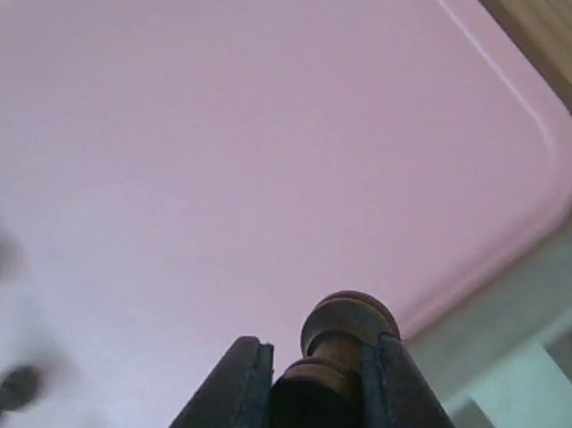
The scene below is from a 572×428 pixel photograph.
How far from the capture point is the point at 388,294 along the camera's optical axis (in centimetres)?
24.4

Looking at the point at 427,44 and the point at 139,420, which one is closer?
the point at 427,44

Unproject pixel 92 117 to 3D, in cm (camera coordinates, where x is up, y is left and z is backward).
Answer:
(4.1, 8.1, -25.9)

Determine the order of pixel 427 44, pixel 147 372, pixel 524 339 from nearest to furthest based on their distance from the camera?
pixel 524 339 < pixel 427 44 < pixel 147 372

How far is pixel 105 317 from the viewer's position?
0.261m

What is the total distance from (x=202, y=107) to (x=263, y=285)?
77 millimetres

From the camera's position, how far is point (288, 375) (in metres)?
0.088

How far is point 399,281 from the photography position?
0.243 m

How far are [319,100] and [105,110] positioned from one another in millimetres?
90

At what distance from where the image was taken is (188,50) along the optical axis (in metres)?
0.252

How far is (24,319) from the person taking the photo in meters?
0.266

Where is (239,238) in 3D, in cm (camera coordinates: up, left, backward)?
(-0.9, 1.8, -25.2)

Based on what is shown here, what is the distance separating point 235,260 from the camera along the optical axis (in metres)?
0.253

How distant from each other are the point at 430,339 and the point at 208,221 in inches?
3.88

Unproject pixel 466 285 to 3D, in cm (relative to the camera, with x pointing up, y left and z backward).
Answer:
(-2.7, -6.9, -23.3)

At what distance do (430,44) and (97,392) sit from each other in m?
0.197

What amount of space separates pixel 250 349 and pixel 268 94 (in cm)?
17.5

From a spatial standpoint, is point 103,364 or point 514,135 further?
point 103,364

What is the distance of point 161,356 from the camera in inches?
10.18

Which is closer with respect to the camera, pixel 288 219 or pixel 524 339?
pixel 524 339

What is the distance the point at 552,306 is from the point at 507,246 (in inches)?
1.11

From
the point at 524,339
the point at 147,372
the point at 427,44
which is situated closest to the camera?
the point at 524,339

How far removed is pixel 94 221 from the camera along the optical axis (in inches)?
10.25
